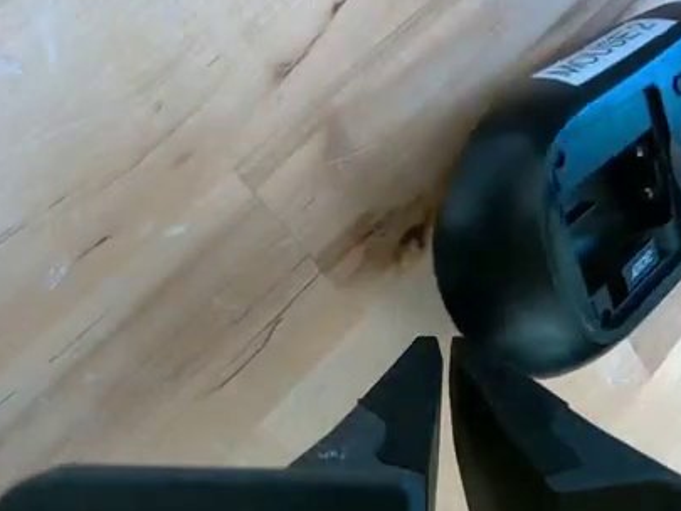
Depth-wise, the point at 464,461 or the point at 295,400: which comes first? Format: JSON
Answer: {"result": "point at 464,461"}
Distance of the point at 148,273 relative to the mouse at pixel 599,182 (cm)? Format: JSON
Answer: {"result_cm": 9.0}
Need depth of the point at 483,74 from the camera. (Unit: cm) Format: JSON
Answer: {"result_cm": 12.8}
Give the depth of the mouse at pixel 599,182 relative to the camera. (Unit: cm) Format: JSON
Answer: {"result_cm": 10.8}
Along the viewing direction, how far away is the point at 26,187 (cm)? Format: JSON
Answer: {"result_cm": 9.4}
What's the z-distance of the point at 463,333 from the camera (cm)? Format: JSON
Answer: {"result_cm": 10.9}
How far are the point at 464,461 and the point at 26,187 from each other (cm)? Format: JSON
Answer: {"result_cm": 8.5}
